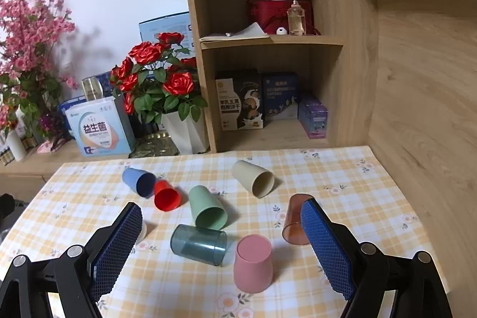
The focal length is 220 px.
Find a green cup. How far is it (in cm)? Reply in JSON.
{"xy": [207, 207], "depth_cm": 42.9}
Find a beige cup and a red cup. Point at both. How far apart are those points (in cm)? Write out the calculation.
Beige cup: pixel (254, 178), depth ≈ 50.2 cm
Red cup: pixel (166, 195), depth ≈ 53.3 cm
Difference across the image ≈ 21.7 cm
Depth difference = 53.3 − 50.2 = 3.1 cm
Straight-line distance = √(difference across the image² + depth difference²) = √(21.7² + 3.1²) = 21.9 cm
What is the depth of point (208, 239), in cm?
36.7
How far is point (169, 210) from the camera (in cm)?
52.8
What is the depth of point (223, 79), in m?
0.807
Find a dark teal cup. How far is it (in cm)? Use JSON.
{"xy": [198, 244], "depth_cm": 36.4}
